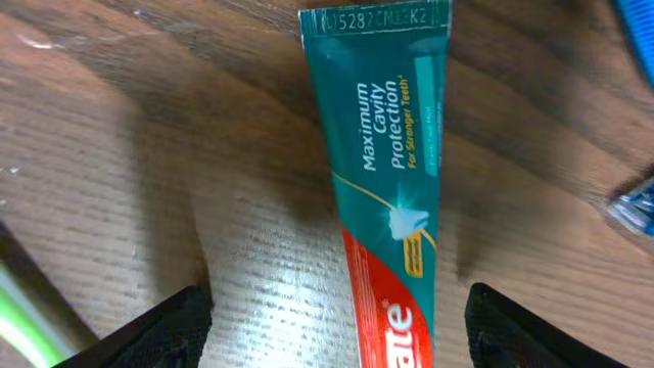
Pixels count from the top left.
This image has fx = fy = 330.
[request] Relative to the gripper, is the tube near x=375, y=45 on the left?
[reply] no
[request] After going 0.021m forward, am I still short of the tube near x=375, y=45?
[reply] no
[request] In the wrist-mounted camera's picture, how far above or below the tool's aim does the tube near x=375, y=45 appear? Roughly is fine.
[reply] 0.07m up
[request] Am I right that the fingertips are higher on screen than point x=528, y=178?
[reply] no
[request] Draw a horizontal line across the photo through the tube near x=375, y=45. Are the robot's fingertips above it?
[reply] no
